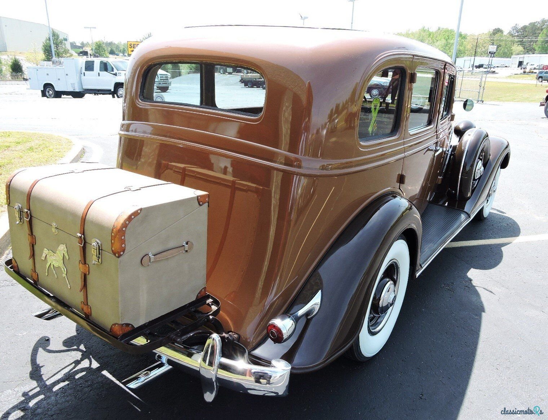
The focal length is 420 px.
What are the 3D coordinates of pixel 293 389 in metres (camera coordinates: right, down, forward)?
(0.11, 1.05, 2.42)

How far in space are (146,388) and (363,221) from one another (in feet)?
5.15

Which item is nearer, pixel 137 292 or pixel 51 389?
pixel 137 292

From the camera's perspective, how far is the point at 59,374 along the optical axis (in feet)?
8.06

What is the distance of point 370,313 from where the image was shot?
101 inches

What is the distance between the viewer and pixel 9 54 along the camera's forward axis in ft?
230

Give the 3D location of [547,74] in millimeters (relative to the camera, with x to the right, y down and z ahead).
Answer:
(24406, -12147, 37094)

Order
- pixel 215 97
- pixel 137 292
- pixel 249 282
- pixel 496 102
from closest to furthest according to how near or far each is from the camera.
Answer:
1. pixel 137 292
2. pixel 249 282
3. pixel 215 97
4. pixel 496 102

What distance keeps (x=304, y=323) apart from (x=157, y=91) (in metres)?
1.83

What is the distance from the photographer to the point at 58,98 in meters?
19.1

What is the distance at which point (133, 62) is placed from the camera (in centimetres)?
280

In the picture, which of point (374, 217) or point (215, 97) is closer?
point (374, 217)

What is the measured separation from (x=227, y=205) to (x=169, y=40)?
1195mm

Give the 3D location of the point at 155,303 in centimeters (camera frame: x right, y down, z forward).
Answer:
(-53, 42, 186)

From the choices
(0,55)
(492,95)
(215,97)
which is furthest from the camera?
(0,55)

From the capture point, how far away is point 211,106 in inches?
111

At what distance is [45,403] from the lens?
223 cm

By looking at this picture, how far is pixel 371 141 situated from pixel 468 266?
2.15 m

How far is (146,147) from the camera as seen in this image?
2635 millimetres

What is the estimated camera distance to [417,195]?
11.7ft

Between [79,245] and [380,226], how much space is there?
1.56m

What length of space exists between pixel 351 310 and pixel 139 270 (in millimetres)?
1087

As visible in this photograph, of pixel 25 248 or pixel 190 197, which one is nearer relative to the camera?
pixel 190 197
